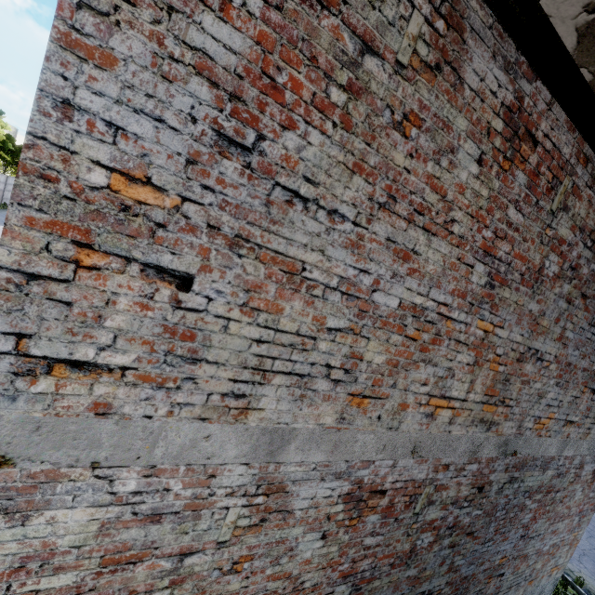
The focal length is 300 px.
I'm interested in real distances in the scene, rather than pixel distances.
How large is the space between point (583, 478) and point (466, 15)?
7791 millimetres

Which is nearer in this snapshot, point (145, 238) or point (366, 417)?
point (145, 238)

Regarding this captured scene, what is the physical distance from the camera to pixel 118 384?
162 centimetres

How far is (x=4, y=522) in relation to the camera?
1550 mm

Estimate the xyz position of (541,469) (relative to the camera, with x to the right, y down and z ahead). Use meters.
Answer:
(3.79, 2.66, 4.62)

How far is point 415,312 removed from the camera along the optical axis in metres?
2.47

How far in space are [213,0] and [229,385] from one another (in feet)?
6.55

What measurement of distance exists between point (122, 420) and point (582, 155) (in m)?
4.49

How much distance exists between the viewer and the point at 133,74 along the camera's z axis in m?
1.31

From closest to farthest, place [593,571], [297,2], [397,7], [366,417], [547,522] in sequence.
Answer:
[297,2] → [397,7] → [366,417] → [547,522] → [593,571]

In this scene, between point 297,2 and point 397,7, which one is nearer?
point 297,2

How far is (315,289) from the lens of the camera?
1998 mm

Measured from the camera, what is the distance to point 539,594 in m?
6.51

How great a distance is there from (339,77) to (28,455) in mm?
2623

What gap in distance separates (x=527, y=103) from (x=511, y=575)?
24.5 feet

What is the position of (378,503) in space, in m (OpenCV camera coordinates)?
(0.81, 2.05, 2.97)

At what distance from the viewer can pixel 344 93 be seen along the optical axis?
1.73 m

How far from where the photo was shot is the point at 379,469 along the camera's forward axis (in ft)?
9.27

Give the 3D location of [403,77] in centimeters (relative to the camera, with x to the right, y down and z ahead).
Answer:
(67, -138, 187)

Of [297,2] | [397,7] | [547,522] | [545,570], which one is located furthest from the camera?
[545,570]

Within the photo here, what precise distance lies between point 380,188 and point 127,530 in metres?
2.74

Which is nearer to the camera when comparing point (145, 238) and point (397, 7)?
point (145, 238)

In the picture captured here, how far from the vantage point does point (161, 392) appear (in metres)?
1.73
